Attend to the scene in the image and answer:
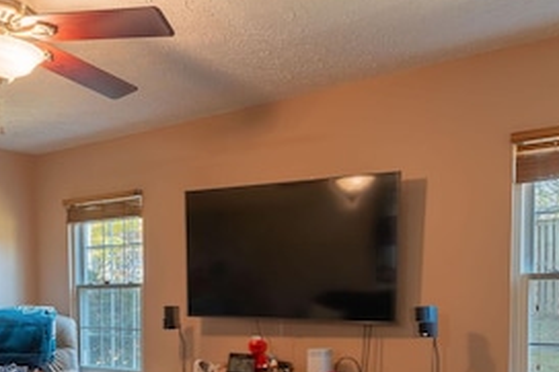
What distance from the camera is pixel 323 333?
369 cm

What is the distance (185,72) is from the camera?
3449 mm

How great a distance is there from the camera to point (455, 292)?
3.30 metres

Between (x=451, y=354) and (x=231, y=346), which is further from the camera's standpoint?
(x=231, y=346)

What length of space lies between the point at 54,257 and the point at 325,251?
9.37 ft

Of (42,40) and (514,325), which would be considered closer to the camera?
(42,40)

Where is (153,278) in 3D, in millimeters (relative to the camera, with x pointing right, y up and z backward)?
(-971, -709, -4561)

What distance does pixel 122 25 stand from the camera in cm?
205

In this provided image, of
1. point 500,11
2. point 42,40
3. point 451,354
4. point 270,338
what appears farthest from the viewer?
point 270,338

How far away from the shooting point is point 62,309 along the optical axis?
203 inches

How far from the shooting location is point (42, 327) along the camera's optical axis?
4.52 metres

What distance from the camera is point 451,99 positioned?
11.2 ft

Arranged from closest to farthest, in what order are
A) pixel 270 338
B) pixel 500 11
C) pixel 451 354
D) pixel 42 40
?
pixel 42 40
pixel 500 11
pixel 451 354
pixel 270 338

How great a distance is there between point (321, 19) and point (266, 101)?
1.27 meters

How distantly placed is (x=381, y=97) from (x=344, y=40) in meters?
0.66

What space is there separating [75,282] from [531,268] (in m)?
3.65

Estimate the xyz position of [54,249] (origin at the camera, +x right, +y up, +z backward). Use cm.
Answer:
(-201, -57, -528)

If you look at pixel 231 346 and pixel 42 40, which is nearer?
pixel 42 40

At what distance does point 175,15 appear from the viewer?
106 inches

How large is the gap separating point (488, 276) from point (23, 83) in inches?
111

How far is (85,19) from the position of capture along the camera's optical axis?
80.2 inches

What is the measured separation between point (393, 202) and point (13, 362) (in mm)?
3129

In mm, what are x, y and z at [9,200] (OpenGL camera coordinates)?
(-2391, -132, -5233)
